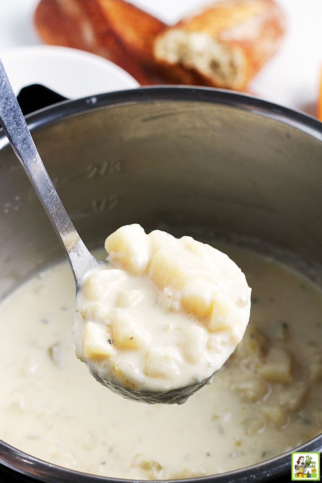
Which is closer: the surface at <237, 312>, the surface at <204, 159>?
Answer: surface at <237, 312>
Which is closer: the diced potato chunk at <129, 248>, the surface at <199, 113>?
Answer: diced potato chunk at <129, 248>
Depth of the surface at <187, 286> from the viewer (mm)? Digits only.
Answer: 416
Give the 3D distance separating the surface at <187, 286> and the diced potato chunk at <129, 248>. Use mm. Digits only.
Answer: 35
